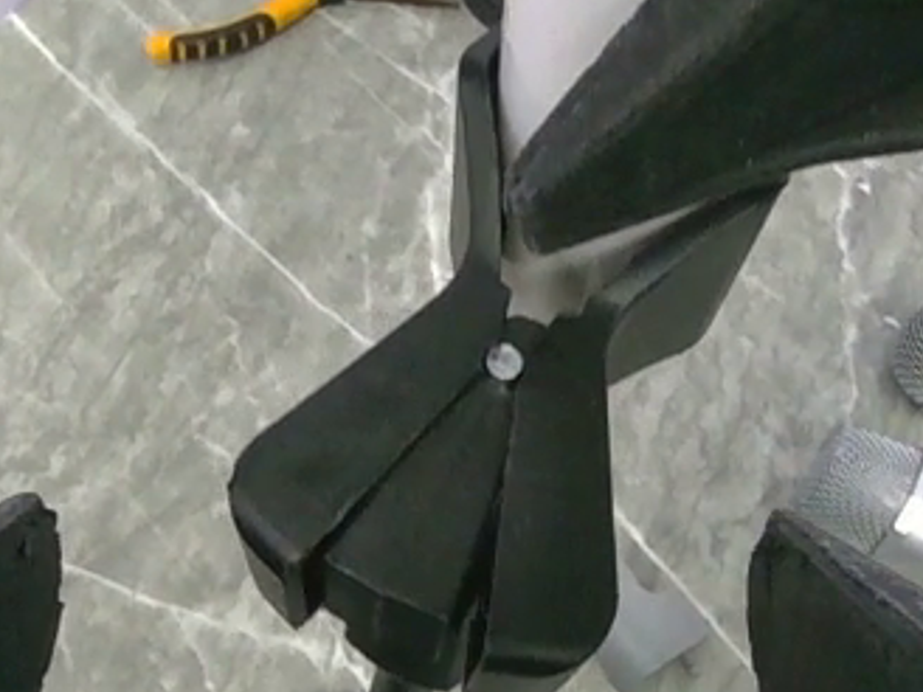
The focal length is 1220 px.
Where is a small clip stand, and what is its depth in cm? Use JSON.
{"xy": [426, 485], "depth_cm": 12.2}
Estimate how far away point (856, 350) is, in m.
0.510
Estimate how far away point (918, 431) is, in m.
0.492
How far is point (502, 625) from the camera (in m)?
0.116
